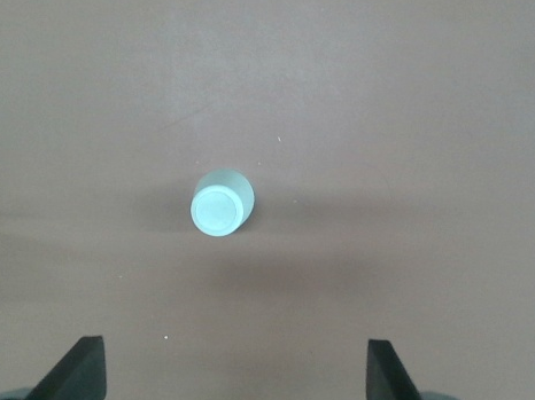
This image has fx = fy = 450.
How far are the fingers' ends from the light blue cup?
Answer: It's 31.5 centimeters.
